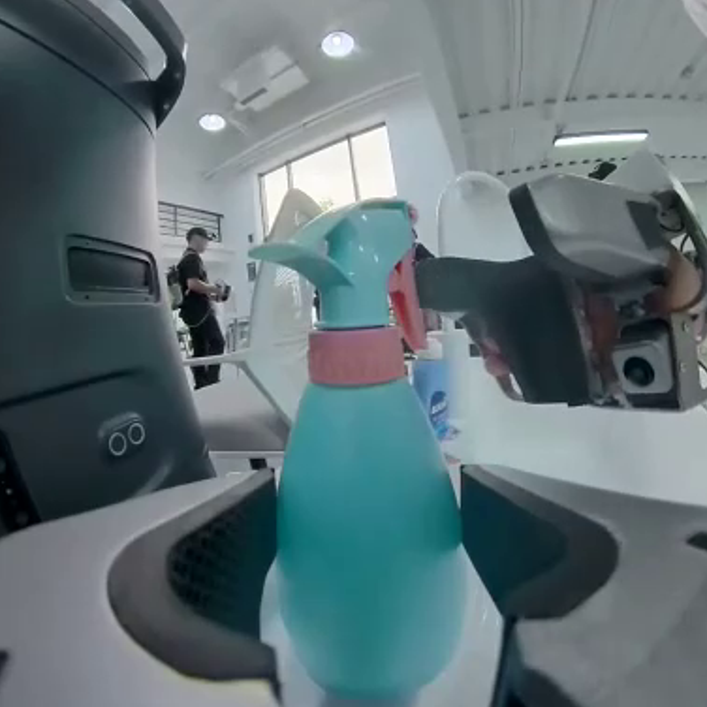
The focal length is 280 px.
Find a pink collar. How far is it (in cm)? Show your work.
Position in the image: (356, 356)
Endpoints: (309, 361), (401, 354)
Span in pixels = √((401 − 309)² + (361 − 354)²) = 92 px
True span ≈ 3.3 cm
Depth = focal length × true span ÷ span in pixels = 280 × 3.3 ÷ 92 = 10.0 cm
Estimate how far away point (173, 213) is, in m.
4.85
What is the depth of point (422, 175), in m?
4.39
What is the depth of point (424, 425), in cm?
10.0
